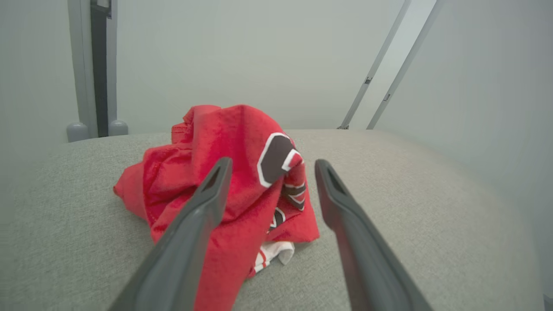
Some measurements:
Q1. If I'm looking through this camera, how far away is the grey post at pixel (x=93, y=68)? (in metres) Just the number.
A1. 0.42

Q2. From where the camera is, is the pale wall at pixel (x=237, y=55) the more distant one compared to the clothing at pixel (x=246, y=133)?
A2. yes

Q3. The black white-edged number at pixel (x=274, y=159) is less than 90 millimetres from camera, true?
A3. no

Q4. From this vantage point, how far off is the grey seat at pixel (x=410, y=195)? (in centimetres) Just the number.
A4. 37

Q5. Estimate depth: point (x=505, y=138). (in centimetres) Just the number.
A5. 64

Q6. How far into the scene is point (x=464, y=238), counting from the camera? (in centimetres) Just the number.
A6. 30

